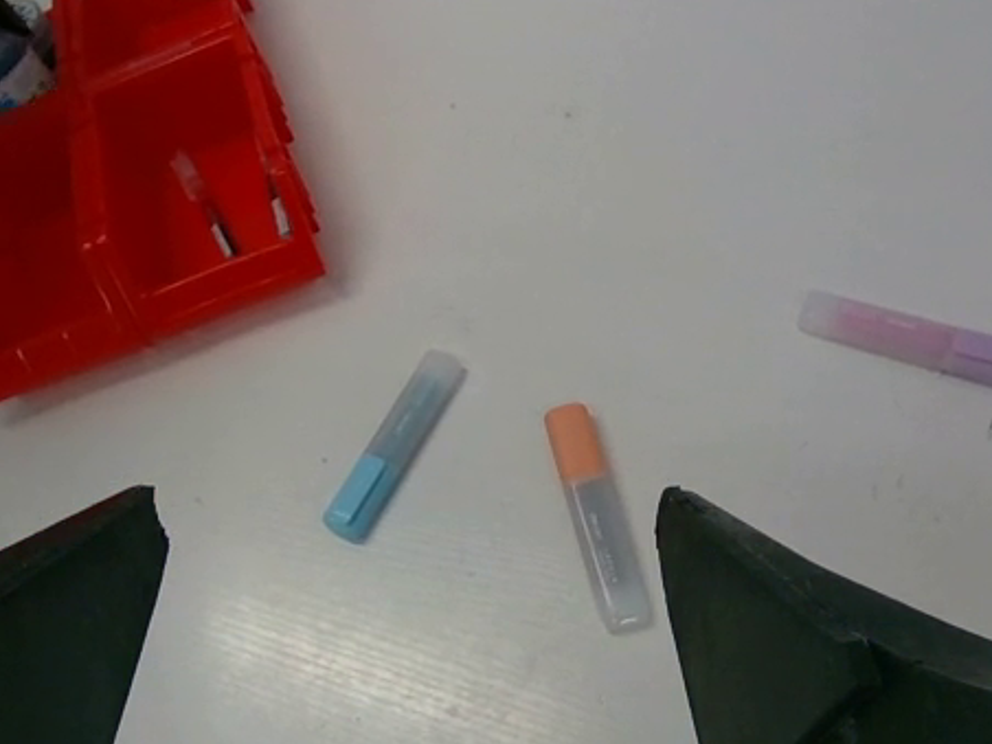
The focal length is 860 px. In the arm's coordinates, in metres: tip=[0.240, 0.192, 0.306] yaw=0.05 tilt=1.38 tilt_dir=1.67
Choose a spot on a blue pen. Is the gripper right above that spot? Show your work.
Blue pen: at (418, 407)
Going straight down, the gripper lands at: (592, 734)
Offset right in the picture ~ -0.081 m
Offset up in the picture ~ 0.171 m
Picture right, in the arm's axes = (cos(yaw), sin(yaw)) = (cos(0.05), sin(0.05)) = (0.999, 0.050)
Picture up, in the arm's axes = (-sin(yaw), cos(yaw)) = (-0.050, 0.999)
Move = offset right * picture right + offset up * picture up = -0.081 * (0.999, 0.050) + 0.171 * (-0.050, 0.999) = (-0.089, 0.167) m
Target = tip + move = (0.240, 0.192) + (-0.089, 0.167) = (0.151, 0.359) m
Length of the move = sqrt((-0.089)**2 + 0.167**2) = 0.189 m
Lined up (within 0.02 m)? 0.189 >= 0.02, so no
